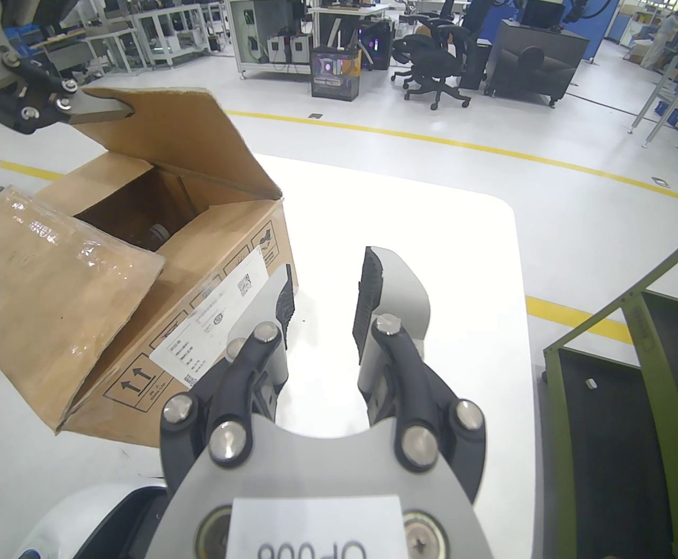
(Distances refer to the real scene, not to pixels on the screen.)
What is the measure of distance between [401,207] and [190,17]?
18.646 feet

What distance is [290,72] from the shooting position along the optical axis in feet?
9.719

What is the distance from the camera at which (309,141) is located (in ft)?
6.737

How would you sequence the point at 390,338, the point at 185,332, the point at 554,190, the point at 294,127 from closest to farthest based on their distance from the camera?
the point at 390,338
the point at 185,332
the point at 554,190
the point at 294,127

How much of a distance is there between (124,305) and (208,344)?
0.088m

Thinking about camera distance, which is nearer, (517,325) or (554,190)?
(517,325)

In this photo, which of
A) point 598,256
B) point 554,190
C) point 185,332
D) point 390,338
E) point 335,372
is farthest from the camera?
point 554,190

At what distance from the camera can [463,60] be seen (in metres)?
2.418

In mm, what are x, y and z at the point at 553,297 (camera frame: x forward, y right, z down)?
(1079, 994, 120)

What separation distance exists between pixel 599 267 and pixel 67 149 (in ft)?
13.140

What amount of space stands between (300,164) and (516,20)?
3.650 metres

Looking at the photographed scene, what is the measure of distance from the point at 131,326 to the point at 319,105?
2943 mm

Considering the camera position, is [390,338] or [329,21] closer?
[390,338]

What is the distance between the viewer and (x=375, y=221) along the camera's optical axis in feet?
1.583

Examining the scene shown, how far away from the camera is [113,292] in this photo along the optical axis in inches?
6.74

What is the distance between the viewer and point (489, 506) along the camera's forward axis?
226 millimetres

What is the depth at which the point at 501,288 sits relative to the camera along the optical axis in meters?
0.381

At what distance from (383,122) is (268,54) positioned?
76.66 inches

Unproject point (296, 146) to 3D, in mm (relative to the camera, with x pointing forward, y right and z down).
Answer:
(2013, -276, -989)

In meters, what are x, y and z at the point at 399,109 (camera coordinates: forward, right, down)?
(2.438, 0.667, -1.577)

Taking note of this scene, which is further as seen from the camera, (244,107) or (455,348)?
(244,107)

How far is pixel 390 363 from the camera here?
77mm

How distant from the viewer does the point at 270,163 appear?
2.035 feet
